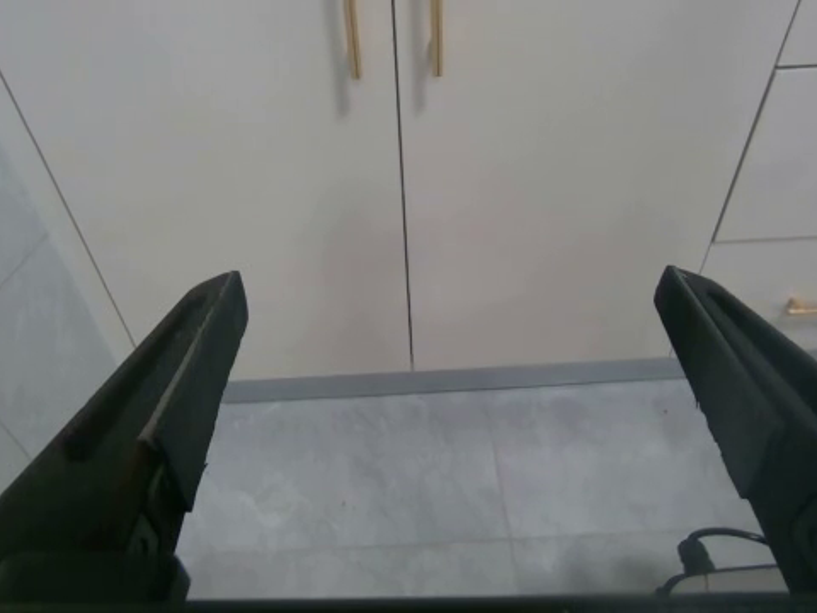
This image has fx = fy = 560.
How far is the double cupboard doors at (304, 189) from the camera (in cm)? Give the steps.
Physical size ≈ 81.1 cm
Edges: (60, 189), (727, 189)
Size in the image = 727 - 60 = 667 px
Depth = focal length * physical size / size in the image = 560 * 81.1 / 667 = 68.1 cm
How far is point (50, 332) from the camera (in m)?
0.67
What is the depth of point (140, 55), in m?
0.55
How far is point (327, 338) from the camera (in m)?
0.83
